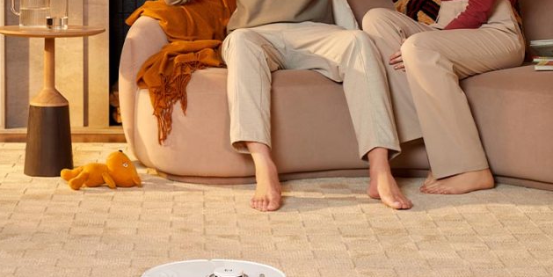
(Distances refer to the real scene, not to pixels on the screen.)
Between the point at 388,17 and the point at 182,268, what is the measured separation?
73.0 inches

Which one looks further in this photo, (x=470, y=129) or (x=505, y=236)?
(x=470, y=129)

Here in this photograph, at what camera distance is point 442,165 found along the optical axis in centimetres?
391

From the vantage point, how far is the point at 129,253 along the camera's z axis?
2.99 m

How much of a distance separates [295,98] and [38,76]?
5.92 feet

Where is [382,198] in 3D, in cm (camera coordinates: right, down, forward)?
(34, 19, 367)

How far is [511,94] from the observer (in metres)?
3.95

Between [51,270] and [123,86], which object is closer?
[51,270]

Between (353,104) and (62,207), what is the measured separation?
1.05 metres

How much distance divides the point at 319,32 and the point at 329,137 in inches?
14.8

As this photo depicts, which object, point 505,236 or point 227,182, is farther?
point 227,182

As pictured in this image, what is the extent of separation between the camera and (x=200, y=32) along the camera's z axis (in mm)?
4237

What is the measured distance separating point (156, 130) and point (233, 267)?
5.04 feet

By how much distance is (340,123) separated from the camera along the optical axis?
159 inches

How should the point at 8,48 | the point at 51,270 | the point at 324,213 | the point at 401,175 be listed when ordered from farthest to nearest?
the point at 8,48
the point at 401,175
the point at 324,213
the point at 51,270

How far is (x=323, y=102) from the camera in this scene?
13.1 ft

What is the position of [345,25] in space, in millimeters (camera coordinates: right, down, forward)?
(260, -426, 4317)

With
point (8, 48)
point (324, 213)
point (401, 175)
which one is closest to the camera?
point (324, 213)

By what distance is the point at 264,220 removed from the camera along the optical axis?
343 cm

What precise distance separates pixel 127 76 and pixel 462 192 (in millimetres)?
1243

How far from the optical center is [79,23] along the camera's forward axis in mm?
5339

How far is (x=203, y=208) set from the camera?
11.7ft

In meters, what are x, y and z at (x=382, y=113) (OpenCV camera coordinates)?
(0.35, -0.08, 3.84)
